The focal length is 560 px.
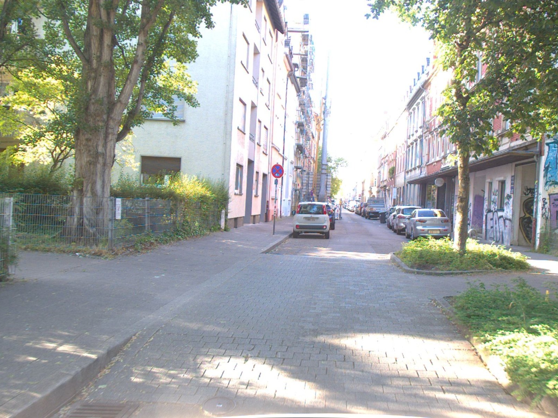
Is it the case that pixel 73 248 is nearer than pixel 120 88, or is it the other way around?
pixel 73 248

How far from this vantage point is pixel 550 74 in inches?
313

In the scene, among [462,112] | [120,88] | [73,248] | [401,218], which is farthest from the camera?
[401,218]

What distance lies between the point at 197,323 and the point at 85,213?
8.10 metres

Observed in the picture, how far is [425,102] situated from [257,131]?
23.4 m

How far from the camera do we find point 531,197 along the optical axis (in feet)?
77.0

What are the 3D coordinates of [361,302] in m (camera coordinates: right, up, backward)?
(1.16, -1.26, -7.93)

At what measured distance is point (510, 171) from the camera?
79.7 feet

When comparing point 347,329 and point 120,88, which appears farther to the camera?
point 120,88

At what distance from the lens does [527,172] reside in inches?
925

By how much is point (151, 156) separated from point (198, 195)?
6.71 m

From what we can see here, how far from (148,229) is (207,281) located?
5.14 meters

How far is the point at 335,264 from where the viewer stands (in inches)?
511

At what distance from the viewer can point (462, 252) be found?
47.3 ft

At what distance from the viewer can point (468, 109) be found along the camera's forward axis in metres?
13.6

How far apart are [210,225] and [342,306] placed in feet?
45.2

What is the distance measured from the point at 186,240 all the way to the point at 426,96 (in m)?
38.2

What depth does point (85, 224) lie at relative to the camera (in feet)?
44.3

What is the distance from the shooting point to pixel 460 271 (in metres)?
12.1

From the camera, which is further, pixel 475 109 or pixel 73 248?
pixel 475 109

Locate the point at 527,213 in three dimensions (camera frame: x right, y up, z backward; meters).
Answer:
(10.52, -0.18, -23.51)

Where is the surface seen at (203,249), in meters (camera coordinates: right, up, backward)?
(-1.94, -1.00, -14.61)

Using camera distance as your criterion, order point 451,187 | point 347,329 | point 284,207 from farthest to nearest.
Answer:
point 284,207, point 451,187, point 347,329
